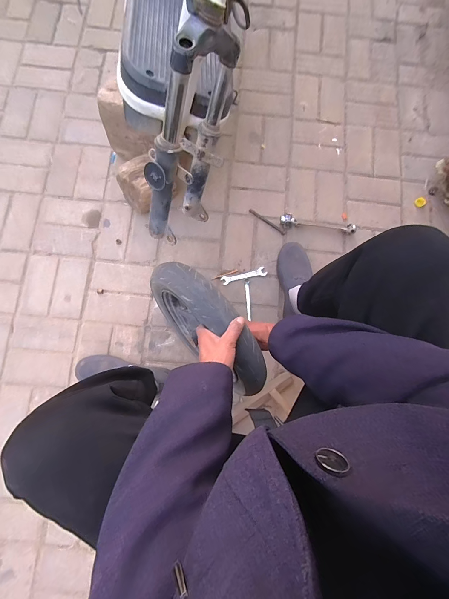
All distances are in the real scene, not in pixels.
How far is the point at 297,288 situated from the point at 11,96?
124.2cm

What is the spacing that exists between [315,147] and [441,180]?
0.441 meters

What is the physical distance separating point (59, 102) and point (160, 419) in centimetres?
120.7

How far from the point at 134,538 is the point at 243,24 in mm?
716

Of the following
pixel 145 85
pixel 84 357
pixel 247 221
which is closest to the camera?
pixel 145 85

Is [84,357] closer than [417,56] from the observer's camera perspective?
Yes

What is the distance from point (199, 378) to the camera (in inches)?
15.13

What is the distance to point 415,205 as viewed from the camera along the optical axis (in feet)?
3.144

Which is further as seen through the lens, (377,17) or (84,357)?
(377,17)

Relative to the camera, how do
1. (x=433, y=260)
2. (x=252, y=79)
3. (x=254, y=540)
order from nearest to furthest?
(x=254, y=540)
(x=433, y=260)
(x=252, y=79)

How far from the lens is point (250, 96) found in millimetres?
1006

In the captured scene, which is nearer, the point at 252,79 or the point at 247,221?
the point at 247,221

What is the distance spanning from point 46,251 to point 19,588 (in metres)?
0.936

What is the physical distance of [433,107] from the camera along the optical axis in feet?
3.341

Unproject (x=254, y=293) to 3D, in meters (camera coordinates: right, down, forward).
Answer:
(0.097, -0.020, 0.864)

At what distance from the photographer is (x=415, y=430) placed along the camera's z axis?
19.5 centimetres

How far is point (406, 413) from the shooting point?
0.692ft

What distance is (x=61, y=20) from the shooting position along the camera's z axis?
1.052 m

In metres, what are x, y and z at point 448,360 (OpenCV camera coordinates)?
(0.234, 0.063, 0.278)

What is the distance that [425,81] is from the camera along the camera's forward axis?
1.041m

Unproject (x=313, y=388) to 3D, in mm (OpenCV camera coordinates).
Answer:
(140, 139, 417)

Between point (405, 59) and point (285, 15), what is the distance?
51.3 centimetres

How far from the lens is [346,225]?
90.8 cm
